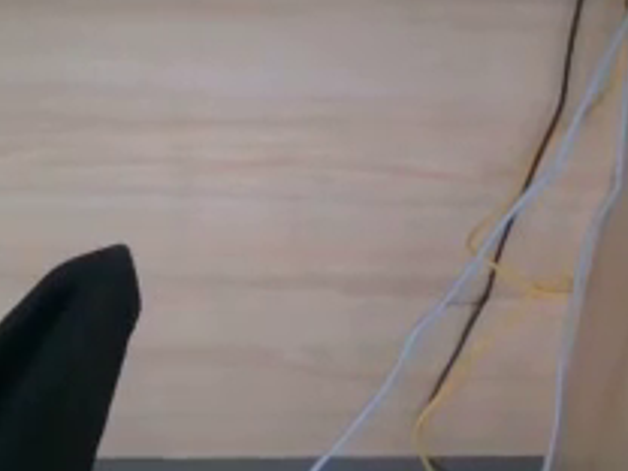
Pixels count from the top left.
how much further is the point at x=511, y=466 than the point at x=37, y=37 from the cam
=> About 323 millimetres.
Report the point-to-point distance between the point at x=303, y=366 and the point at x=511, y=466.
=> About 301 millimetres.
how far away is the point at x=303, y=366 from the camera in this shot
=> About 1162 millimetres.
Estimate the extra distance from the camera to the point at x=587, y=255 compared with the point at x=478, y=49.
=> About 133 millimetres.
How far into the scene is the point at x=484, y=55, counting from the camera?
=> About 869 millimetres.
